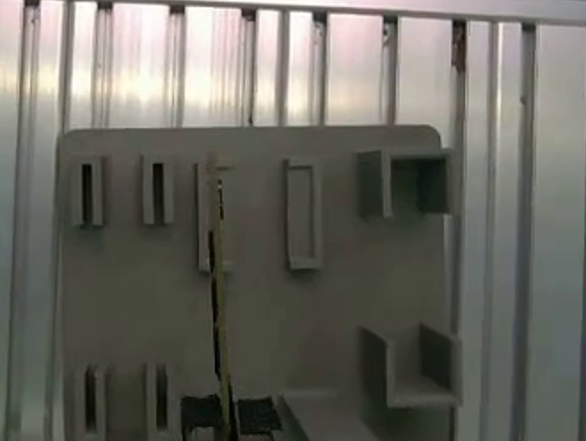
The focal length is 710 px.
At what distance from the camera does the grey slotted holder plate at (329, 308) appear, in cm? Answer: 39.3 cm
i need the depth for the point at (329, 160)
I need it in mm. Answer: 388 mm
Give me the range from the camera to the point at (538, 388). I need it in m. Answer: 0.426 m
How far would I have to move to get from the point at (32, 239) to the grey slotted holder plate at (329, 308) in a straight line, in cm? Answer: 16.5 cm
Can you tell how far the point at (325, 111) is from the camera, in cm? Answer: 39.4 cm
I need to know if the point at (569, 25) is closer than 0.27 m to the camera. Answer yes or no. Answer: No
